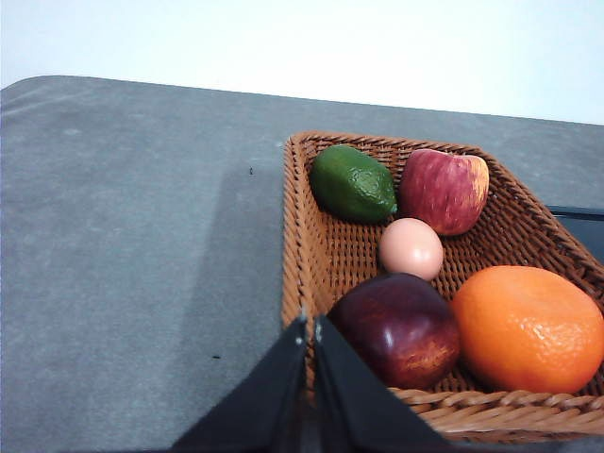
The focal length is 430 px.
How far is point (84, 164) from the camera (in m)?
0.435
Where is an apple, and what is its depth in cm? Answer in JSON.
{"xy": [444, 190], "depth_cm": 33.4}
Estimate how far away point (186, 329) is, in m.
0.271
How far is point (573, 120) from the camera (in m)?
0.765
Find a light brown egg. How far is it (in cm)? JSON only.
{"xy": [411, 249], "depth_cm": 28.9}
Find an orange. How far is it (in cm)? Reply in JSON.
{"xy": [528, 328], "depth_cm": 20.9}
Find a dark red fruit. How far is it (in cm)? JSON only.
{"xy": [396, 328], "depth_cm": 19.8}
